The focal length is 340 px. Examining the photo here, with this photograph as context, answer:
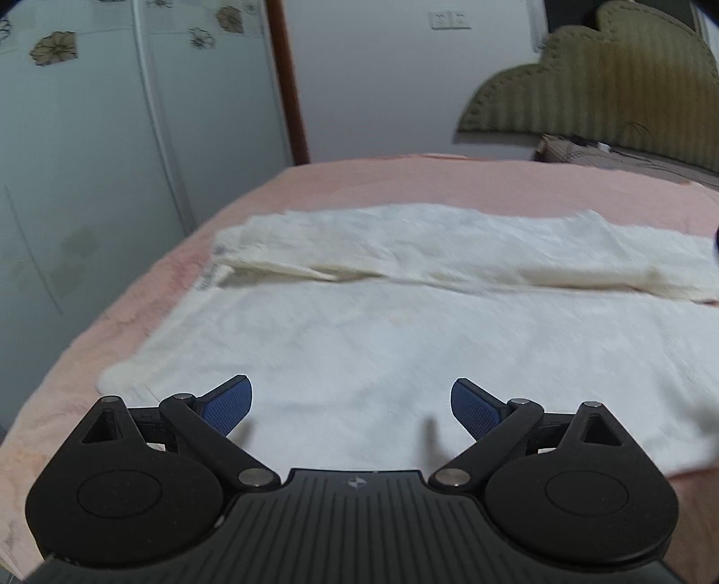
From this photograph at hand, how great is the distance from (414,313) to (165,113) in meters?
0.969

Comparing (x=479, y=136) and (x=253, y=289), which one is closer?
(x=253, y=289)

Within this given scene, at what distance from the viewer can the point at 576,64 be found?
0.958 meters

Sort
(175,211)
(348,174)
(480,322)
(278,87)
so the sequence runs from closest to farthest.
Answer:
(480,322), (348,174), (175,211), (278,87)

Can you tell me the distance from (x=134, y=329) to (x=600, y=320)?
1.460ft

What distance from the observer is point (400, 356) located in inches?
9.41

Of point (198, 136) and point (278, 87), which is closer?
point (198, 136)

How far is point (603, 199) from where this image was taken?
1.543 feet

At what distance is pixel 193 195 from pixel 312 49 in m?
1.018

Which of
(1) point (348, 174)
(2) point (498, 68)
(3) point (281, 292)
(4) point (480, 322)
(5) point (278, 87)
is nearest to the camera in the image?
(4) point (480, 322)

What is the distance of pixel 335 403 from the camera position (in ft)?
0.681

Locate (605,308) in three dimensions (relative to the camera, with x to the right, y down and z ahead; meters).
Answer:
(0.232, 0.007, 0.248)

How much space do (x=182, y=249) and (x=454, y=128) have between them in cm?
138.6

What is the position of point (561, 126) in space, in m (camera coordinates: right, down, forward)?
(0.943, -0.793, 1.157)

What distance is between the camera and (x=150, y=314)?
311mm

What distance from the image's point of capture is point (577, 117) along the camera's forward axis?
3.624 feet

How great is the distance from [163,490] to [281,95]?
1.781 meters

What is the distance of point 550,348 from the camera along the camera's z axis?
0.734ft

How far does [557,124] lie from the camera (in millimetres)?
1163

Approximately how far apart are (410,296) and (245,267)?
18.2cm

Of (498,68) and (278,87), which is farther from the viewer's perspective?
(278,87)

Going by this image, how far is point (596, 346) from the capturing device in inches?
8.49

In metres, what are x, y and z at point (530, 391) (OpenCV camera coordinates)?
(0.118, 0.060, 0.197)
